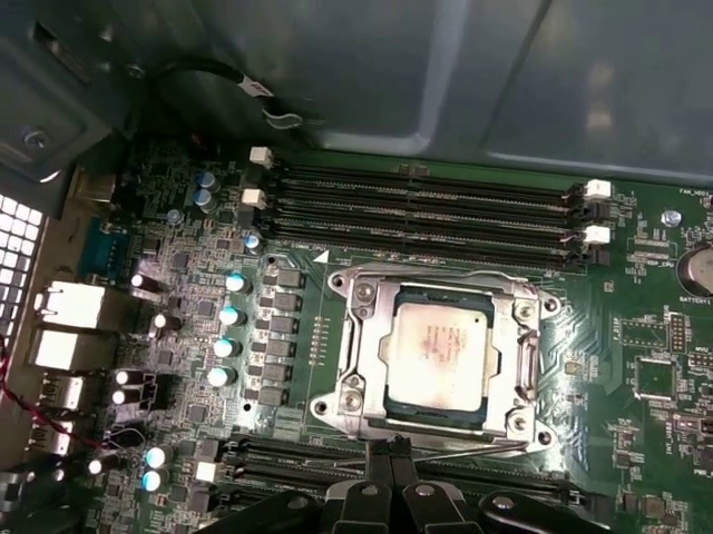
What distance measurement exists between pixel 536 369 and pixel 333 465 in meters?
0.093

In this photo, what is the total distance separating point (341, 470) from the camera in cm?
18.0

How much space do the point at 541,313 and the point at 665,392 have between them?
0.060m

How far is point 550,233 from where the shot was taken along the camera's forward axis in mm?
196

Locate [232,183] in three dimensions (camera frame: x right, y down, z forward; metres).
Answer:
(-0.059, -0.044, 0.212)

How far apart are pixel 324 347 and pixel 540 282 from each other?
100 mm

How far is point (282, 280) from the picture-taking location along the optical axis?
0.638ft

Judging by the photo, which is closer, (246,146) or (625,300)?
(625,300)

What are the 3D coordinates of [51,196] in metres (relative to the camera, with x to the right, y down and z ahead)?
(-0.122, -0.031, 0.176)

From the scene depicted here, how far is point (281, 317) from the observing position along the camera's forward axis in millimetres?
191

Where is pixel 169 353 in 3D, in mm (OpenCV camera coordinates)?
(-83, 36, 197)

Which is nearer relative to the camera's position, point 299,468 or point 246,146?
point 299,468

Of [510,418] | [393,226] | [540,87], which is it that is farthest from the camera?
[393,226]

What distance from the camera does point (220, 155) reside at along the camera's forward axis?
21.6 centimetres

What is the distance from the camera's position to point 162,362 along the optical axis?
0.196m

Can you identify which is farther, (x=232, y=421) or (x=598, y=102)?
(x=232, y=421)

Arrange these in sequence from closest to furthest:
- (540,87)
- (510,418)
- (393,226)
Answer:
(540,87) < (510,418) < (393,226)

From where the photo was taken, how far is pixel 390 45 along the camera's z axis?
0.145 m

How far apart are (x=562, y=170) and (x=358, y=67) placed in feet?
0.353

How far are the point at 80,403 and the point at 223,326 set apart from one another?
0.065m

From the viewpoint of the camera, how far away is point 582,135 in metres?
0.176

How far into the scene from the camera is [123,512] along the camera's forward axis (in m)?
0.185

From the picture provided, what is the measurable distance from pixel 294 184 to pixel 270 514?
0.150 metres
